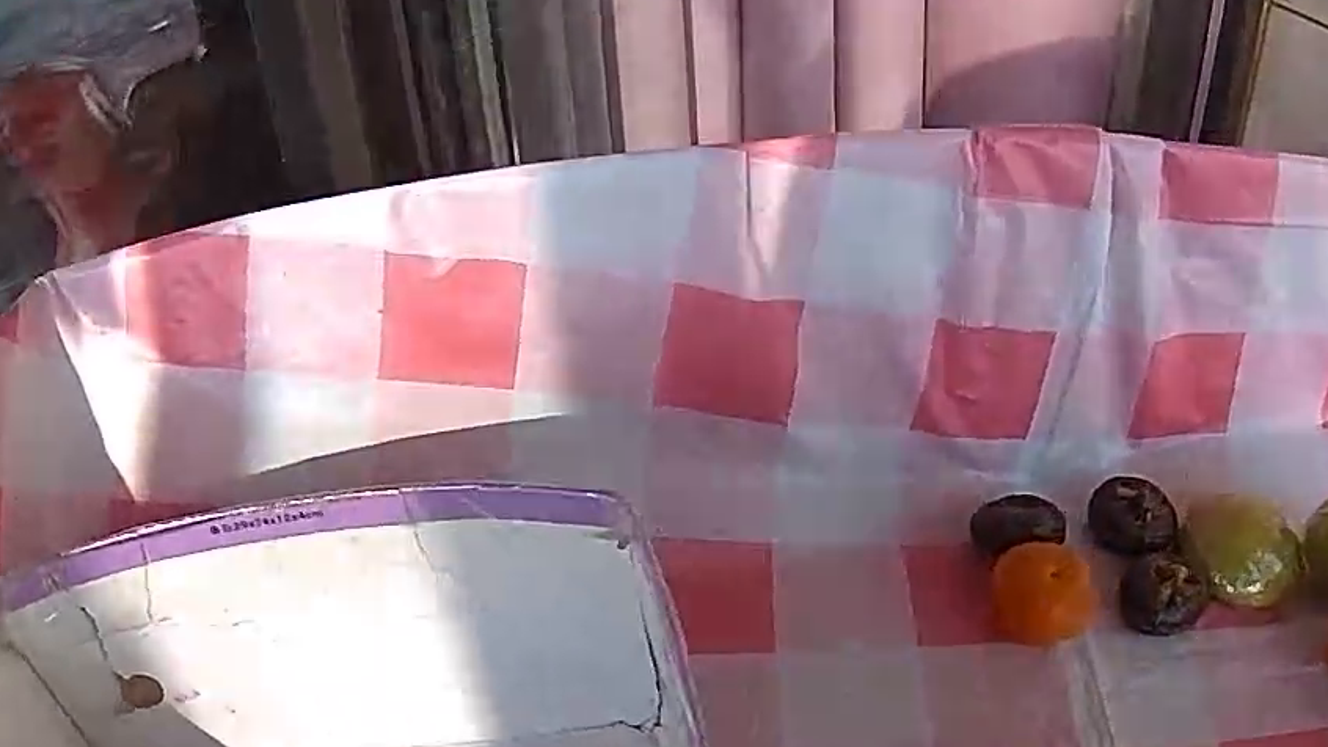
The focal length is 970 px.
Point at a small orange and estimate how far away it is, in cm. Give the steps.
Pixel: (1044, 598)
Edges: (1033, 542), (1051, 644)
Size in the image = √((1051 − 1033)² + (644 − 542)²) = 104 px
Actual size ≈ 4.0 cm
Depth = focal length × actual size / size in the image = 970 × 4.0 / 104 = 37.3 cm
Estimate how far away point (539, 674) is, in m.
0.323
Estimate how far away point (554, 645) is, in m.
0.315
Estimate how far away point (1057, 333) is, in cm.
39.7
